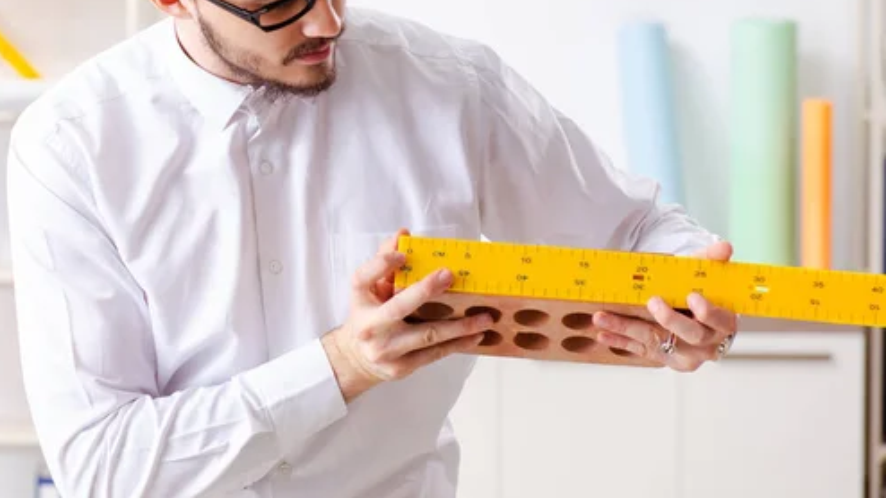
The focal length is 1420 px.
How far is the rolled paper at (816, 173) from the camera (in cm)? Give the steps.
Edge pixels: (817, 98), (816, 268)
Physical size ≈ 40.0 cm
Size in pixels = √((817 − 816)² + (268 − 98)²) = 170 px
Depth = focal length × physical size ÷ size in pixels = 1420 × 40.0 ÷ 170 = 334.1 cm
